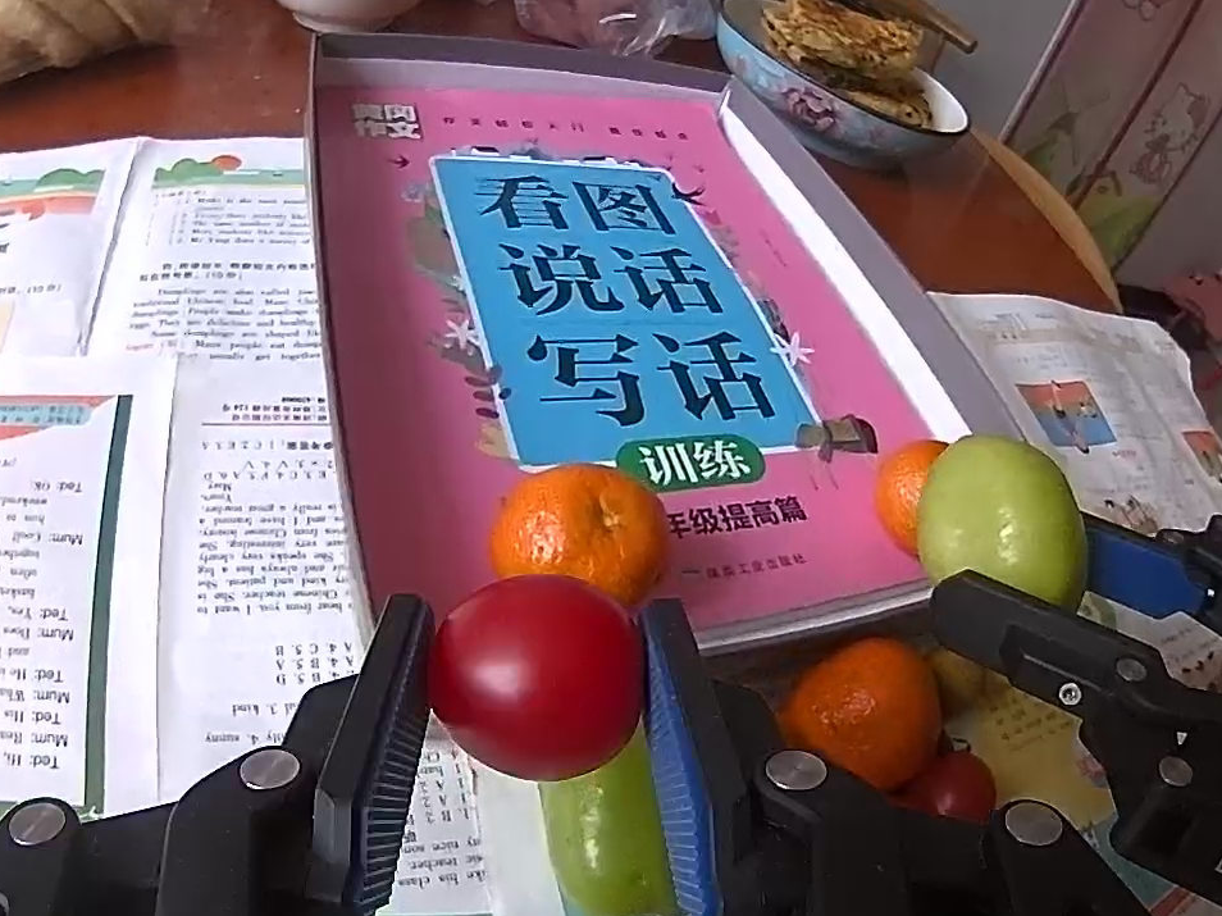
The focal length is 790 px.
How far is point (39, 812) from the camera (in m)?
0.065
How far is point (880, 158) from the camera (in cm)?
43.8
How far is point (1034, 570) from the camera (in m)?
0.145
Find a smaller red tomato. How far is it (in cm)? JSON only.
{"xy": [953, 784], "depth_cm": 17.1}
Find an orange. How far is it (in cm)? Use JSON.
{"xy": [591, 524], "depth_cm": 17.6}
